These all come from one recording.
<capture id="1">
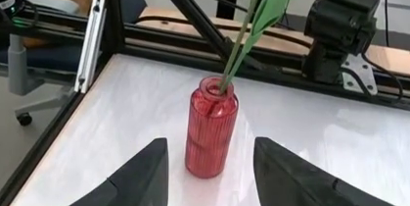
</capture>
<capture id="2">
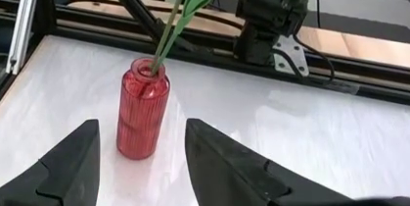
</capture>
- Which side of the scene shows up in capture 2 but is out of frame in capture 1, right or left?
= right
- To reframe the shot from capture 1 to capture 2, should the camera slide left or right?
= right
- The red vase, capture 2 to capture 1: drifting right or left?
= right
